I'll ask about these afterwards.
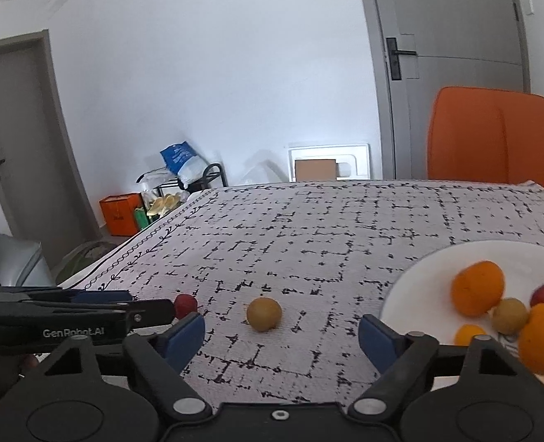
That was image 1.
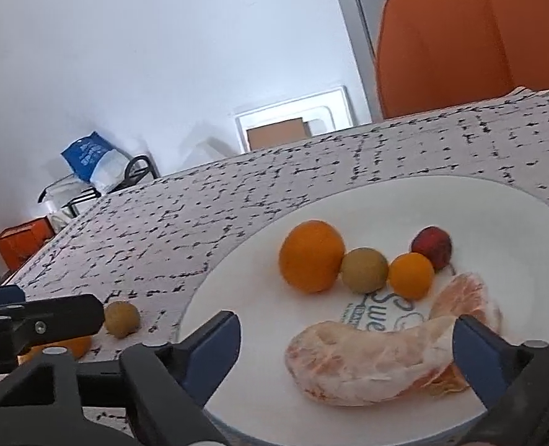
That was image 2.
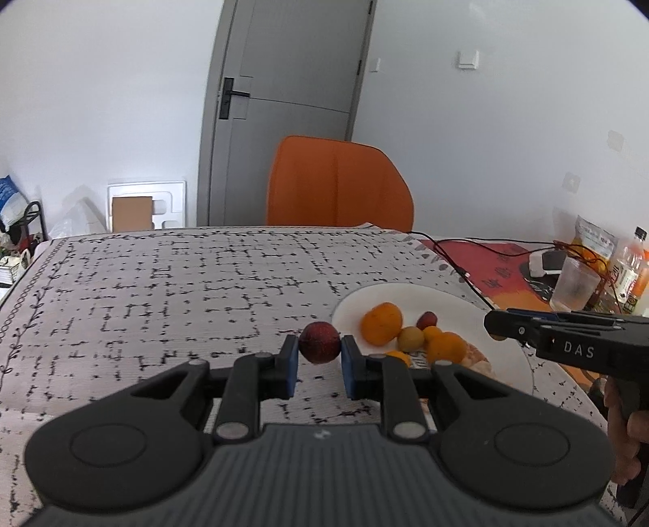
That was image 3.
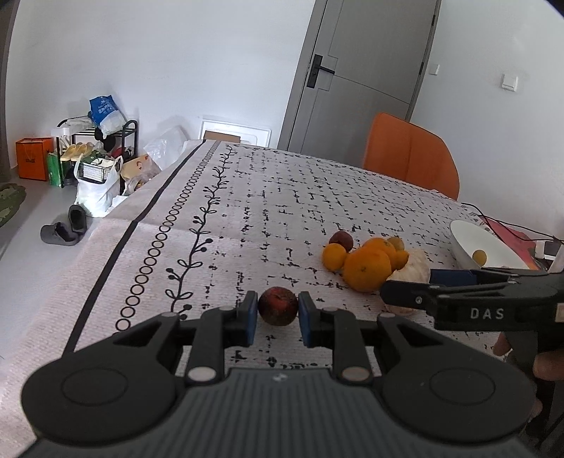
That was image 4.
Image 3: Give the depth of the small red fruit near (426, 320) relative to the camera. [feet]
1.0 ft
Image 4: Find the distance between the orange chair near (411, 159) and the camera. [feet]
2.8 ft
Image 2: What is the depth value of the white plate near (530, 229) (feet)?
0.7 ft
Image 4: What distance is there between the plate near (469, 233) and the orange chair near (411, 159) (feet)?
2.0 ft
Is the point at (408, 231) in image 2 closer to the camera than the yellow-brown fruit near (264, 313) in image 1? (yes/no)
No
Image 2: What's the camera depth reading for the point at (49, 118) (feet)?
6.9 ft
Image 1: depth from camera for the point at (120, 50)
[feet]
6.0 ft
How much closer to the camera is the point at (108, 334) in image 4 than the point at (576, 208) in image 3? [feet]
1.6 ft
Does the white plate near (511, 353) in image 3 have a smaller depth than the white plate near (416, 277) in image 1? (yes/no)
No
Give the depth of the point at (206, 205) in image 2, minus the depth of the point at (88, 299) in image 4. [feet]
1.1 ft
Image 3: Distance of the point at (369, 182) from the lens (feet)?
2.9 ft
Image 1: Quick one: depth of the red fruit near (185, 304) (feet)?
0.8 ft
